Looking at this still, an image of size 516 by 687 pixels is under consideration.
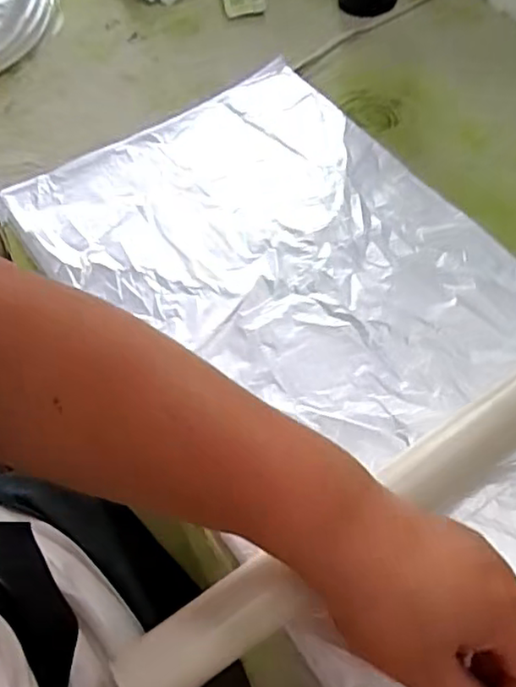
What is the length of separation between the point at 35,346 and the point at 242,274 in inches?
9.94

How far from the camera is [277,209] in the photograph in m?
0.548

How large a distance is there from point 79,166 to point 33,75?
0.662ft

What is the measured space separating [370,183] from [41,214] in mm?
285

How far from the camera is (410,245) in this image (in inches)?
20.72

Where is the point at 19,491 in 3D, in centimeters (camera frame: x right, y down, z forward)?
(-19.8, 12.6, 49.6)

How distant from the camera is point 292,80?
65.7 centimetres

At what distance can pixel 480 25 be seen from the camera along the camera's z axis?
0.723 meters

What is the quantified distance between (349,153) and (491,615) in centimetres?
44.4

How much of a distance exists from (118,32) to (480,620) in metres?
0.746

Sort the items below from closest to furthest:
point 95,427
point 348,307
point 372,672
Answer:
point 95,427, point 372,672, point 348,307

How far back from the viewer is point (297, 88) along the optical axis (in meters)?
0.653

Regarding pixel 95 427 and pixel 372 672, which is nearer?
pixel 95 427

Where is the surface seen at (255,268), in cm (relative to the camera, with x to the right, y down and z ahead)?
(-0.3, -5.3, 51.3)

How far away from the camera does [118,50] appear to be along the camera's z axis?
750mm

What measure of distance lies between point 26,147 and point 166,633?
52.8cm

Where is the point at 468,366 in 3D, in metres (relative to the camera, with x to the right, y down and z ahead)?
(0.145, 0.021, 0.446)

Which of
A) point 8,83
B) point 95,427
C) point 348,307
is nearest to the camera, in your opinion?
point 95,427

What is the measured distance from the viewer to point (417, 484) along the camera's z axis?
1.175ft

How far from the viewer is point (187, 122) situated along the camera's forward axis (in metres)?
0.626

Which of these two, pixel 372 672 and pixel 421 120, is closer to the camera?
pixel 372 672

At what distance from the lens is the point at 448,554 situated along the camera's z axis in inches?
10.12

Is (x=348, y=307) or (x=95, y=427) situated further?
(x=348, y=307)
